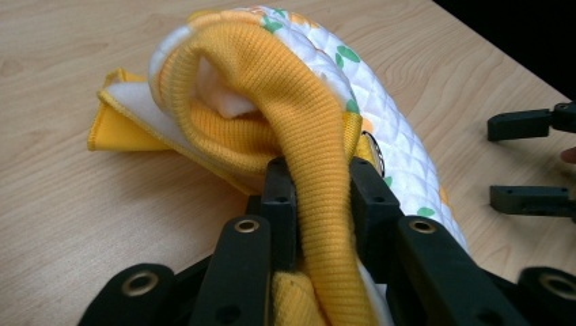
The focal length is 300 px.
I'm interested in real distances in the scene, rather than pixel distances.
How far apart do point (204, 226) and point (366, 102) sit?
10.5 centimetres

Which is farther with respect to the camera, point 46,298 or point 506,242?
point 506,242

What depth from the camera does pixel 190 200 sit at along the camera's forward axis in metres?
0.17

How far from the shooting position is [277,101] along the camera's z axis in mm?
88

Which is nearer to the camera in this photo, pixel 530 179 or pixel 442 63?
pixel 530 179

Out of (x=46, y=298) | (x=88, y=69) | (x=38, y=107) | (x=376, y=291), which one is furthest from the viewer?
(x=88, y=69)

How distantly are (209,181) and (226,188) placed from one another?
1.0 cm

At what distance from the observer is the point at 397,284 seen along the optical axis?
2.83 inches

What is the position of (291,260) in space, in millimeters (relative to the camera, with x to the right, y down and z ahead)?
(1, 26, 78)

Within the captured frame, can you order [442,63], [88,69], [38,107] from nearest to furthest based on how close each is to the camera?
[38,107], [88,69], [442,63]

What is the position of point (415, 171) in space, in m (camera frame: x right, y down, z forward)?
(0.047, 0.003, 0.110)

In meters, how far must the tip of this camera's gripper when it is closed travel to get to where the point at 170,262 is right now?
0.09

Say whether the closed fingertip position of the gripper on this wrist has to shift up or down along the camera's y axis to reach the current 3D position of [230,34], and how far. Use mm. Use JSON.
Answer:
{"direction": "up", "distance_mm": 43}

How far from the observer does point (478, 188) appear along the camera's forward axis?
8.59 inches

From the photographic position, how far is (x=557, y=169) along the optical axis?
25.0 centimetres

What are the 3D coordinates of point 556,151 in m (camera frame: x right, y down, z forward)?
(0.240, -0.011, 0.262)

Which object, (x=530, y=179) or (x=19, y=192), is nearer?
(x=19, y=192)

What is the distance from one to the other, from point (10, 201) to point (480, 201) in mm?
285

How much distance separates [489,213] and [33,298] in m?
0.27

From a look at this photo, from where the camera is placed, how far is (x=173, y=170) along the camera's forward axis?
0.17m

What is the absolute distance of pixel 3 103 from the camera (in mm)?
172

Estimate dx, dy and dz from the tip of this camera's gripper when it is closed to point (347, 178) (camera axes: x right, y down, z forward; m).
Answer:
(0.007, -0.003, -0.028)

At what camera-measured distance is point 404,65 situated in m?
0.28

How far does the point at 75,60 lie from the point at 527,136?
13.47 inches

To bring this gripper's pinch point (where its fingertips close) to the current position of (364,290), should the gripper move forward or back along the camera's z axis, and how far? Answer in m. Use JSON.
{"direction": "back", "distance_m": 0.039}

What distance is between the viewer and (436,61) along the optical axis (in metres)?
0.29

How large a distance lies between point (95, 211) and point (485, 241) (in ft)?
0.78
